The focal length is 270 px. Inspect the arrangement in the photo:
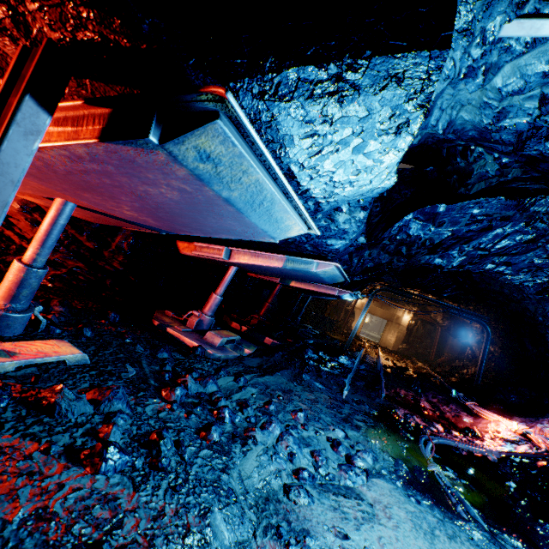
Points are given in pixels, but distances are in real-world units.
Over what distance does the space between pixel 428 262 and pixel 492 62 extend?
4027 mm

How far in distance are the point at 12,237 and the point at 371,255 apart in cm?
652

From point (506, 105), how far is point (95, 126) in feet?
11.7

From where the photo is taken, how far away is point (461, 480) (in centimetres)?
404

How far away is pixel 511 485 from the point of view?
4.40 metres

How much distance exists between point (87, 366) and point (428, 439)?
5.81 meters

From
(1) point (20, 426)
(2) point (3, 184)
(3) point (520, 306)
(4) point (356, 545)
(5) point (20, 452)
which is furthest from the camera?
(3) point (520, 306)

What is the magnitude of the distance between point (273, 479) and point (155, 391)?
4.74 feet

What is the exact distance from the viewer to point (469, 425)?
22.3 ft

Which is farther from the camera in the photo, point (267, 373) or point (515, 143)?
point (267, 373)

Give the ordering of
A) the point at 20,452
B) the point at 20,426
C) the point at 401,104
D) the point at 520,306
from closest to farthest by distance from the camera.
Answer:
the point at 401,104 → the point at 20,452 → the point at 20,426 → the point at 520,306

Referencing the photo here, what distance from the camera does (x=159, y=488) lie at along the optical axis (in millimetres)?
1784

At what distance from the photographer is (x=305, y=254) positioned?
15.0ft

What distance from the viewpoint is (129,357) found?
333 centimetres

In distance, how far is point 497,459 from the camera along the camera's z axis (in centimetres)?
487

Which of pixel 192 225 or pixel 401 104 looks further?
pixel 192 225

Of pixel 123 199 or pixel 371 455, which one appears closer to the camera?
pixel 123 199

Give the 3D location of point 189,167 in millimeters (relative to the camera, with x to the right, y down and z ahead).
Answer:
(-434, -543, 1395)

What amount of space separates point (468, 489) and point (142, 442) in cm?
456

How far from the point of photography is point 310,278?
17.4 feet

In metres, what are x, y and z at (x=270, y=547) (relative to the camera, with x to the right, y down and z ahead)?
(-0.03, 1.77, 1.78)

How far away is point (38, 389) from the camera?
212cm

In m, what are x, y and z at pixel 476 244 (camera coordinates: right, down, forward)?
(3.69, -0.54, 5.01)
